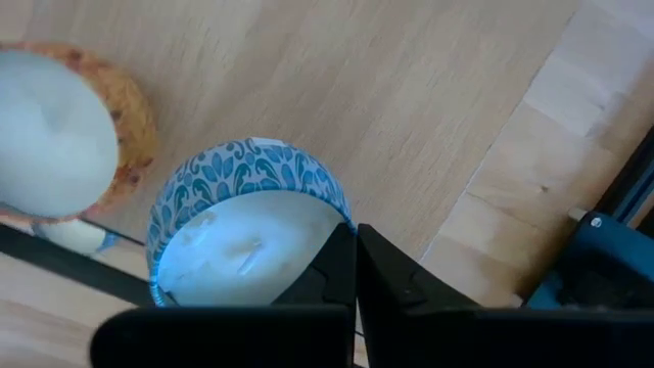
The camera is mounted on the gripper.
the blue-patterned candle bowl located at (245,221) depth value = 10 centimetres.
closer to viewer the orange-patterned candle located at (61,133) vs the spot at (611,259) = The orange-patterned candle located at (61,133).
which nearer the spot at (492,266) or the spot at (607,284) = The spot at (607,284).
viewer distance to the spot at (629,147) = 31 centimetres.
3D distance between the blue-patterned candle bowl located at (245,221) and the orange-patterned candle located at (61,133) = 7 centimetres.
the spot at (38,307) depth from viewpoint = 32 centimetres.
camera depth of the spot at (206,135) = 14 centimetres.
